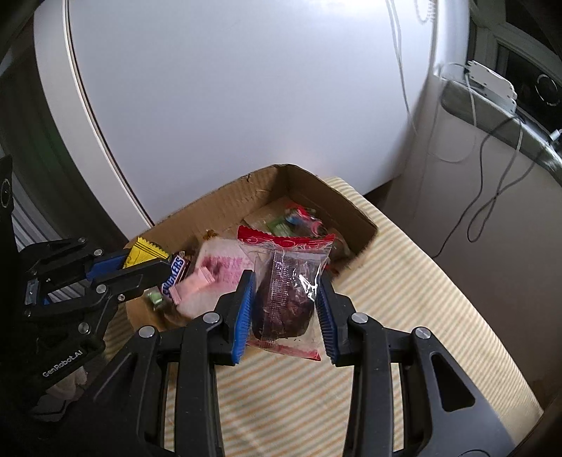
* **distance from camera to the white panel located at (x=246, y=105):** 22.5cm.
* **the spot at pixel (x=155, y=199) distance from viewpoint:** 23.7cm.
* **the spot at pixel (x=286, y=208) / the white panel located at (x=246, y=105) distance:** 15.3cm.
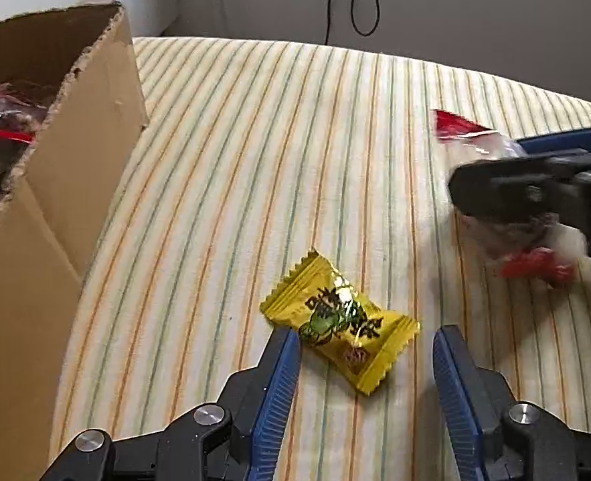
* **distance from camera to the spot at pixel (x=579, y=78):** 47.8cm.
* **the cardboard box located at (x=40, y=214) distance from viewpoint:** 10.3cm.
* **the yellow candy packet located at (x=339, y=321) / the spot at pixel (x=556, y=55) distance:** 56.8cm.
